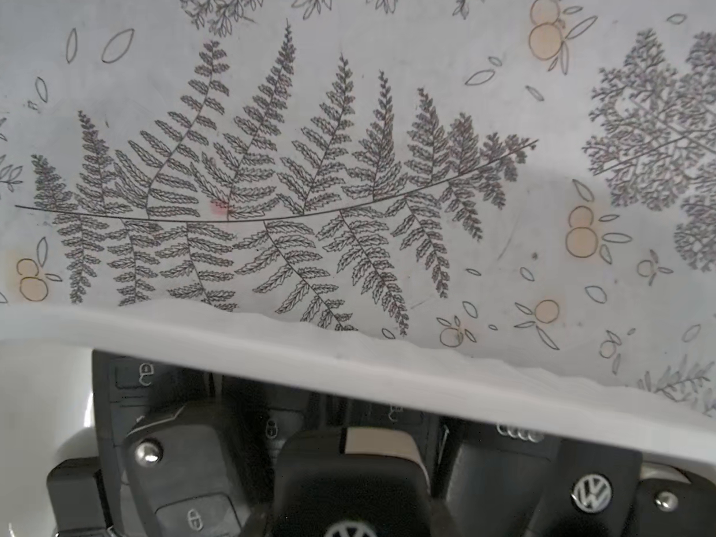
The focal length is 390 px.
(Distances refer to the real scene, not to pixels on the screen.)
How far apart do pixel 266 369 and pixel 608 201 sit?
126 mm

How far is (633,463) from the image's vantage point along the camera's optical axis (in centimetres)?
12.6

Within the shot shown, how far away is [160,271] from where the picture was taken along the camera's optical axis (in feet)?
0.413

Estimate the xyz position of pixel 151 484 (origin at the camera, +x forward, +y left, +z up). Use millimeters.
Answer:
(100, 56, -55)

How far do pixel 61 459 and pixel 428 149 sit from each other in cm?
15.7

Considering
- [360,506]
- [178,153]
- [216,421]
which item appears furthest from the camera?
[178,153]

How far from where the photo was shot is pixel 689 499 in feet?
0.418

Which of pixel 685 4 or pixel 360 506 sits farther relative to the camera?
pixel 685 4

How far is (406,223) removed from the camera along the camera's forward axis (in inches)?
5.12

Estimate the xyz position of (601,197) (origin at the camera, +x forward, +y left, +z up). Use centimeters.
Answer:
(13.4, -8.0, 2.1)

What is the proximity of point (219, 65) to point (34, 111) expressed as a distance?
0.058m

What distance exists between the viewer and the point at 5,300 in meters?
0.123

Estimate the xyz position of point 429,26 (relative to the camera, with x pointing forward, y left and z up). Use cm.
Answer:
(12.4, -2.1, 6.8)

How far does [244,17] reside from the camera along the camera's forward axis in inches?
4.72

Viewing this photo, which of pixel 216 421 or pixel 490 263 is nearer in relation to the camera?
pixel 216 421

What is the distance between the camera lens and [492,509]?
0.120 m

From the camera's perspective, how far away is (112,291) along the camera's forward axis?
0.125 metres

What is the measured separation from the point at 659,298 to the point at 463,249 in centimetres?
7.2

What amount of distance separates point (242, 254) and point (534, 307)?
0.101 metres

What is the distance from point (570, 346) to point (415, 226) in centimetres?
6.8

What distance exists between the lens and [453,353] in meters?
0.136

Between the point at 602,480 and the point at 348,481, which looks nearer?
the point at 348,481

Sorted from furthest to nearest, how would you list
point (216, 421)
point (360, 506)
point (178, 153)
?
point (178, 153)
point (216, 421)
point (360, 506)
